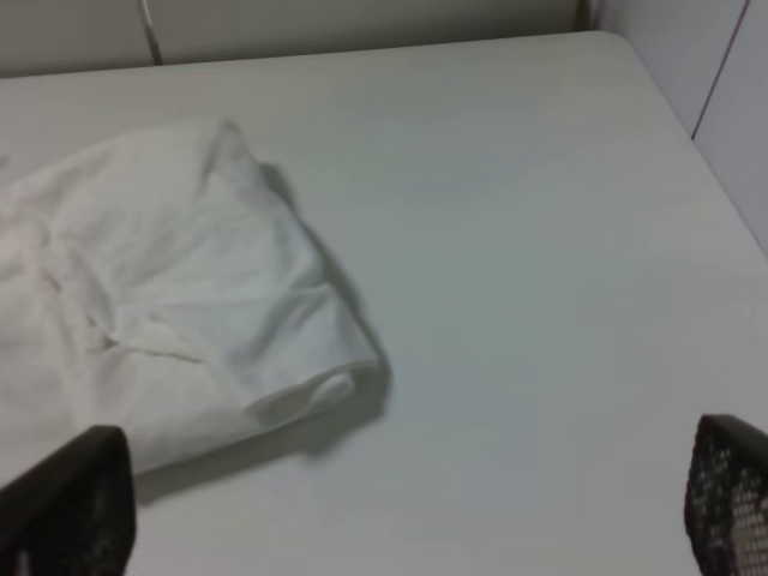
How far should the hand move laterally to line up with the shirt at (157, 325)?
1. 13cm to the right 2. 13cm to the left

2

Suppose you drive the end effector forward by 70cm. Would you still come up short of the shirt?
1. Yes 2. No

2

